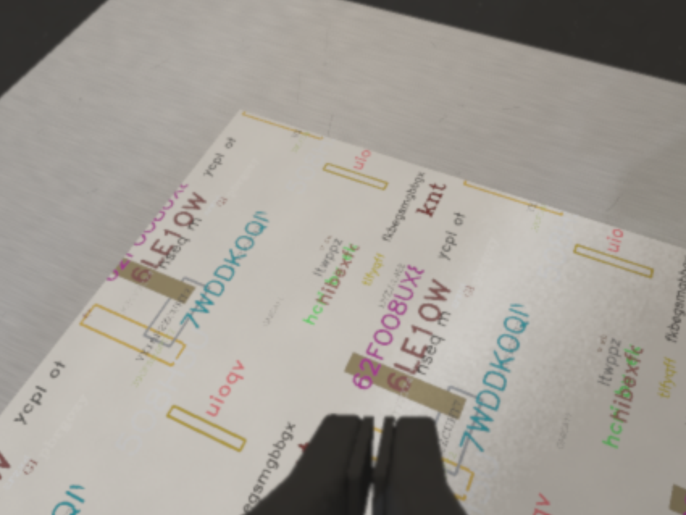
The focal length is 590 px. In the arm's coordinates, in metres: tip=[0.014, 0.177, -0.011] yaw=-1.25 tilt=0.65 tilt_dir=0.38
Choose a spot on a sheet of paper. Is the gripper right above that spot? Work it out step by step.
Sheet of paper: pixel (481, 331)
Spot straight below the gripper: (404, 494)
Error right in the picture ≈ 0.027 m
Error up in the picture ≈ 0.054 m
Picture right, in the arm's axes = (cos(yaw), sin(yaw)) = (cos(-1.25), sin(-1.25)) = (0.315, -0.949)
Picture up, in the arm's axes = (-sin(yaw), cos(yaw)) = (0.949, 0.315)
Move = error right · picture right + error up · picture up = 0.027 · (0.315, -0.949) + 0.054 · (0.949, 0.315) = (0.060, -0.009) m
New position = tip + move = (0.014, 0.177) + (0.060, -0.009) = (0.074, 0.168) m
Distance to move = √(0.060² + (-0.009)²) = 0.061 m
Lined up (within 0.02 m)? 0.061 ≥ 0.02, so no
